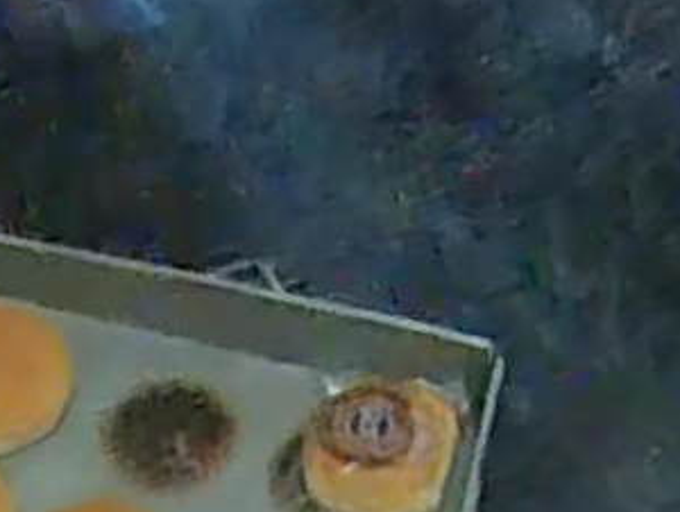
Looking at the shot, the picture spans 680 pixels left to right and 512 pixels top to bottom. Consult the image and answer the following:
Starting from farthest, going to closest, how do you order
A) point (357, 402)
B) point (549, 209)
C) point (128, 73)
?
point (128, 73), point (549, 209), point (357, 402)

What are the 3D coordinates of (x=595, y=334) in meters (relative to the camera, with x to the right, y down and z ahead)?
(0.204, 0.063, 1.254)

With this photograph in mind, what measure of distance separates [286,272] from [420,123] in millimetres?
173

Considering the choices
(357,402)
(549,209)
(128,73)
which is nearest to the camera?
(357,402)

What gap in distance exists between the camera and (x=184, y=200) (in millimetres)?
1380

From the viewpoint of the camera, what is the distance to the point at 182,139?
1.389 m

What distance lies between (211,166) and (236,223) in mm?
60

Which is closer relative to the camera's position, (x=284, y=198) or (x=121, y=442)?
(x=121, y=442)

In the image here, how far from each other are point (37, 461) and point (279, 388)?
166 mm

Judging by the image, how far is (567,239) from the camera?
1258 mm

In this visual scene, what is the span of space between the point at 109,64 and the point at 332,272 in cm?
29.0

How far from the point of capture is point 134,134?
139.4 cm

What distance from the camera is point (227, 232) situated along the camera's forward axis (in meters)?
1.355

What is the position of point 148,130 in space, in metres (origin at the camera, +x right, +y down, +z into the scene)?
(-0.174, -0.114, 1.391)

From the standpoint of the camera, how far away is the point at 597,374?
1255mm

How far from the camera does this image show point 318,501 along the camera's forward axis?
945mm

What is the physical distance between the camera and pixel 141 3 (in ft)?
4.638

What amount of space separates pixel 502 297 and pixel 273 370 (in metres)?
0.317

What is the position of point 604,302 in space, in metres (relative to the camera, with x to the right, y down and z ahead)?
(0.211, 0.037, 1.251)

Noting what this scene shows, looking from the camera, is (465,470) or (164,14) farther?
(164,14)

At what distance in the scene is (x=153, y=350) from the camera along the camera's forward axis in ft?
3.370

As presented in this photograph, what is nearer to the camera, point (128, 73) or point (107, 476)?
point (107, 476)

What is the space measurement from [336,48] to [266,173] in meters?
0.128
